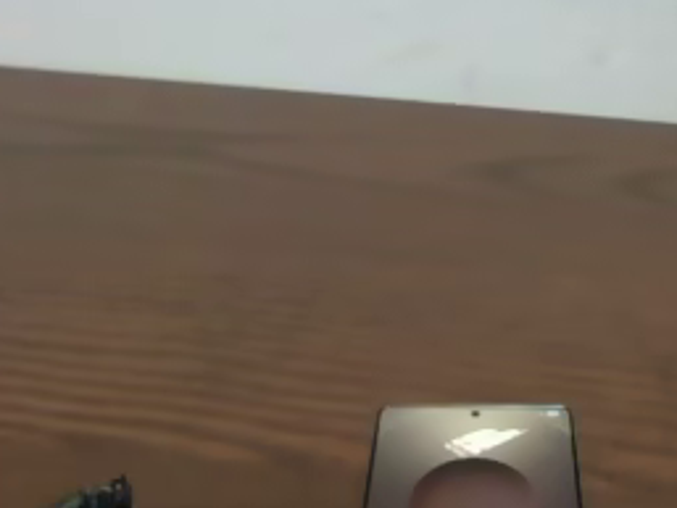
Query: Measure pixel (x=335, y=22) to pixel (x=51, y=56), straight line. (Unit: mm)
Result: Best guess: 204 millimetres.
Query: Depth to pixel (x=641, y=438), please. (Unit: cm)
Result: Somewhere near 32.4 centimetres.
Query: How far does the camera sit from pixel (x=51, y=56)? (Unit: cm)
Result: Its depth is about 65.3 centimetres.
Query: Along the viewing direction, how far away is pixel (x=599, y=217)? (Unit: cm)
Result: The camera is 46.5 centimetres from pixel (x=599, y=217).
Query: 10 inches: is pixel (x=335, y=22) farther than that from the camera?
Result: yes
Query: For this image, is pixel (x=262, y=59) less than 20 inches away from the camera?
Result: no
